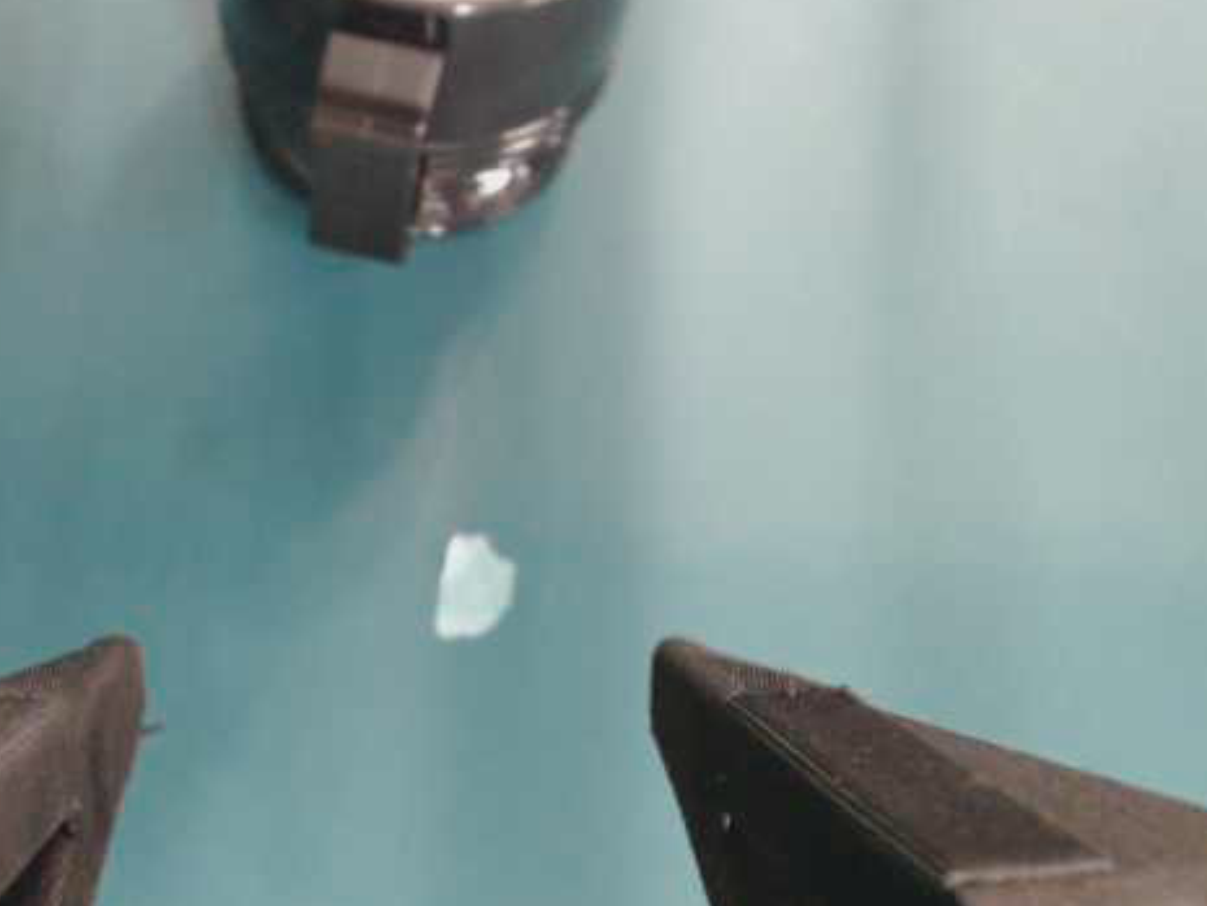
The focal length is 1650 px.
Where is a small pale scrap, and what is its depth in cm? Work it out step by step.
Location: (476, 577)
Edge pixels: (470, 637), (483, 534)
Size in pixels = sqrt((483 - 470)**2 + (637 - 534)**2) = 104 px
True size ~ 1.8 cm
Distance from the camera = focal length * true size / size in pixels = 1650 * 1.8 / 104 = 28.6 cm
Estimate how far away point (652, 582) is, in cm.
27.9
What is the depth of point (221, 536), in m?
0.277
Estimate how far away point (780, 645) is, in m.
0.276
